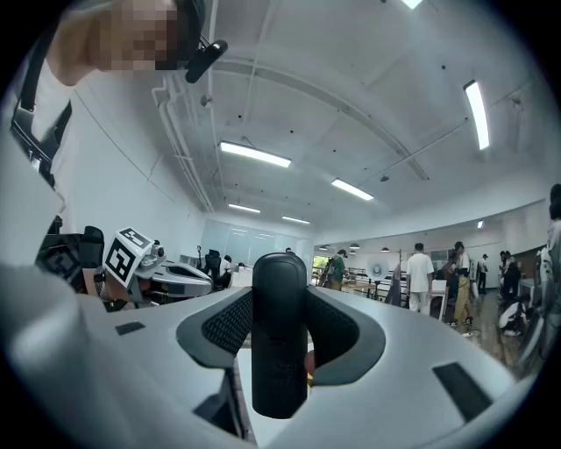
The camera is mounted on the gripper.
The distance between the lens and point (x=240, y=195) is 223.2 inches.
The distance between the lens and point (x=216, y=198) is 225.2 inches.
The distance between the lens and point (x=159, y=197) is 92.8 inches.
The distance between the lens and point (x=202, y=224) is 212.2 inches.
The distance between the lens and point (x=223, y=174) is 166.5 inches.
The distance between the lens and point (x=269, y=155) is 80.9 inches.
